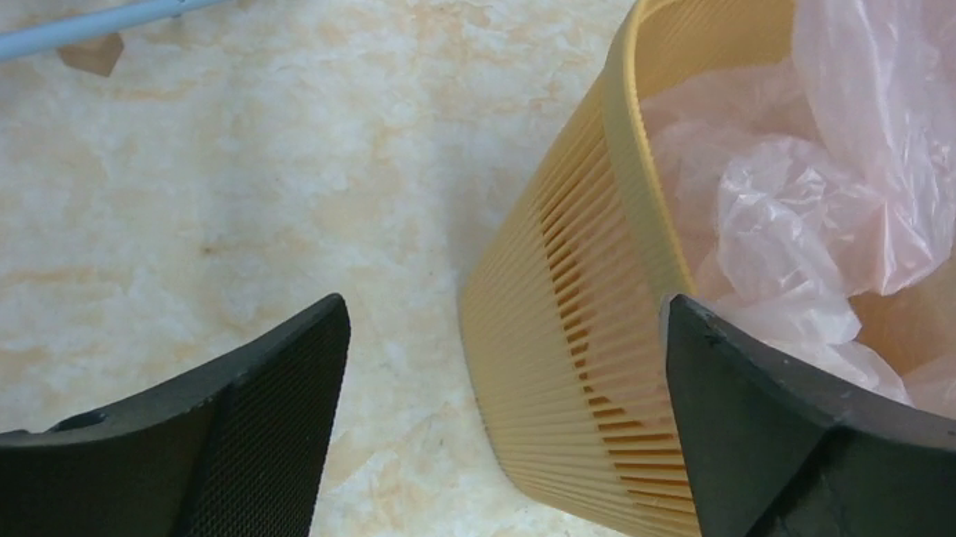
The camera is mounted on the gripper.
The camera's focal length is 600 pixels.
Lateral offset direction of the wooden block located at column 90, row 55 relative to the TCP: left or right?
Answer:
The side of the gripper that the wooden block located at column 90, row 55 is on is the left.
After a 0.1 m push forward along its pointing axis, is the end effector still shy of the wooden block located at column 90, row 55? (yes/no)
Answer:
Yes
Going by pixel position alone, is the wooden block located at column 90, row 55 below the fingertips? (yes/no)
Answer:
No.
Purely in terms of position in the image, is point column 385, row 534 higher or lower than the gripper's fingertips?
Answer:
Point column 385, row 534 is lower in the image.
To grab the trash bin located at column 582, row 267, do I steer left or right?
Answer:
Measured against the claw, the trash bin located at column 582, row 267 lies right.
